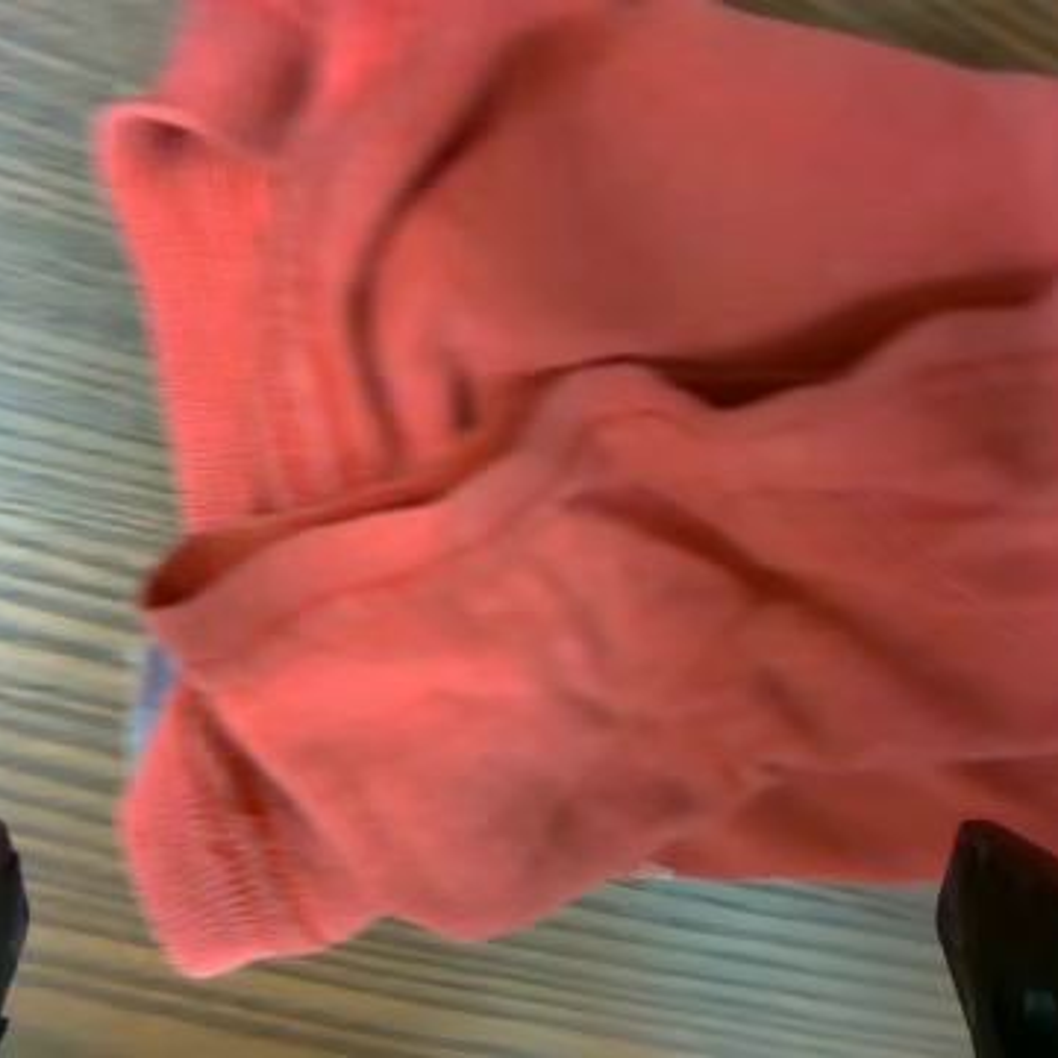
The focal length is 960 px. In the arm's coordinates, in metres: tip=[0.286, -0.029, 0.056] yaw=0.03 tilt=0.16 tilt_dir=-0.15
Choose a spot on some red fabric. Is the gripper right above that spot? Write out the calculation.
Red fabric: pixel (797, 386)
Where the gripper would land: (420, 545)
Gap right in the image ≈ 0.057 m
Gap up in the image ≈ 0.026 m
Image right, in the arm's axes = (cos(yaw), sin(yaw)) = (cos(0.03), sin(0.03)) = (1.000, 0.030)
Image up, in the arm's axes = (-sin(yaw), cos(yaw)) = (-0.030, 1.000)
Move = gap right × image right + gap up × image up = 0.057 × (1.000, 0.030) + 0.026 × (-0.030, 1.000) = (0.056, 0.028) m
Goal = tip + move = (0.286, -0.029) + (0.056, 0.028) = (0.342, -0.001) m
Distance to move = √(0.056² + 0.028²) = 0.063 m
Lined up (within 0.02 m)? 0.063 ≥ 0.02, so no
